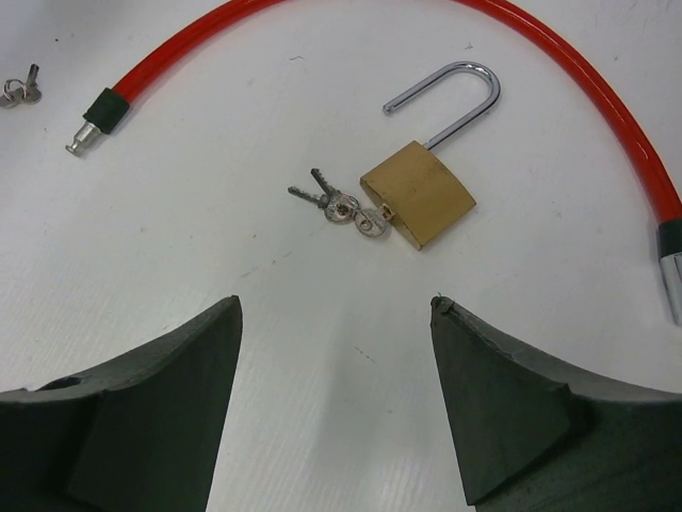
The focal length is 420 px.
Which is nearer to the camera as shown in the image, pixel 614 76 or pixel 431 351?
pixel 431 351

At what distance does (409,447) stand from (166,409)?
16.9 centimetres

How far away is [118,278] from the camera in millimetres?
247

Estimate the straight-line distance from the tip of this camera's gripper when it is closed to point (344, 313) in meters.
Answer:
0.09

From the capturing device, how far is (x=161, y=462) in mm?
82

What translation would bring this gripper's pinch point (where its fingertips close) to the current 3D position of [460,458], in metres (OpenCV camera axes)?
(0.035, 0.039, -0.034)

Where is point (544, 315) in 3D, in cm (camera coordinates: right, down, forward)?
(11.8, 3.4, 24.0)

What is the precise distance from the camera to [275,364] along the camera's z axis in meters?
0.23

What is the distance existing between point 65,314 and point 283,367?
133mm

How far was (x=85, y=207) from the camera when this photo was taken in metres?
0.26

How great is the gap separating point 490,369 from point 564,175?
0.22m

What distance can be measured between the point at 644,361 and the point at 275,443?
21.0 cm

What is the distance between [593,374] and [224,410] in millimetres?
98

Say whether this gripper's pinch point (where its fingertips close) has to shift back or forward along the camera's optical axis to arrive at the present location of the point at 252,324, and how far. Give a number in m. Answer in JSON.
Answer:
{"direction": "forward", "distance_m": 0.090}

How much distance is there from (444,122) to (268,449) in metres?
0.23

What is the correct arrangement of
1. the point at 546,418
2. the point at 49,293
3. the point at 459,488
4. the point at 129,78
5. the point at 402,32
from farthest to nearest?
the point at 402,32
the point at 129,78
the point at 49,293
the point at 459,488
the point at 546,418

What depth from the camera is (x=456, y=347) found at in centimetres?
11.7

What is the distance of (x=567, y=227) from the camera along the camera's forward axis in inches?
10.10

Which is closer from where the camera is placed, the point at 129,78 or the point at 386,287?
the point at 386,287

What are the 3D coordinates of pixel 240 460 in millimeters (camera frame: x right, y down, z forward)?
(-53, 107, 218)

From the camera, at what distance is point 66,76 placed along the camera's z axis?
29.1cm

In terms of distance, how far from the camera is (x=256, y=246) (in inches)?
9.97

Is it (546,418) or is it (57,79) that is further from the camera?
(57,79)

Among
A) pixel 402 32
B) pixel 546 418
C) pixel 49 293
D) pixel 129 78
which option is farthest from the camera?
pixel 402 32

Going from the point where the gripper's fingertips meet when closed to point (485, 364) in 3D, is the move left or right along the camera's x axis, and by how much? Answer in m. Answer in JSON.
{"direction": "right", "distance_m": 0.035}

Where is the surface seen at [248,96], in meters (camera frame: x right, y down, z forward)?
(-0.063, -0.111, 0.286)

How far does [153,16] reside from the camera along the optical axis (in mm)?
308
